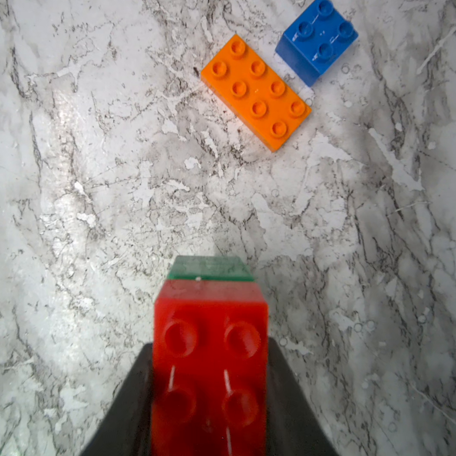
### Hey, how wide's the orange brick at (238,75) (centimeters)? Tell me briefly.
About 3.3 centimeters, judging by the image.

